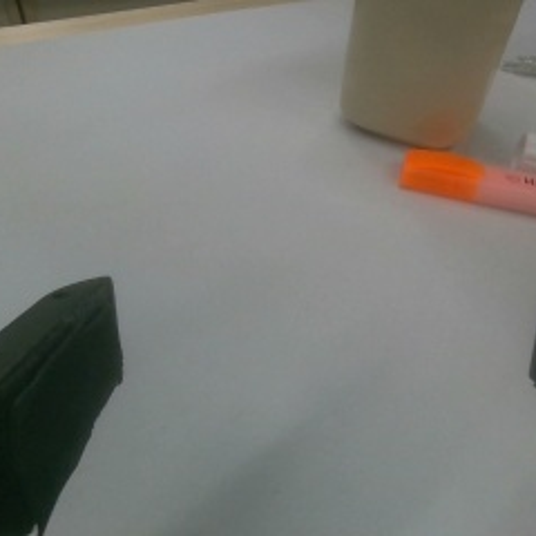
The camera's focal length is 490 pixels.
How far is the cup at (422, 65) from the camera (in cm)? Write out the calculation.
Real span ≈ 7.7 cm
Endpoints: (349, 55), (492, 76)
Apparent span = √((492 − 349)² + (76 − 55)²) = 145 px
Depth = focal length × real span ÷ apparent span = 490 × 7.7 ÷ 145 = 26.0 cm
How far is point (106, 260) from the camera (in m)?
0.209
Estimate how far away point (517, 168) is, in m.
0.270
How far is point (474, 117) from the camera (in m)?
0.275
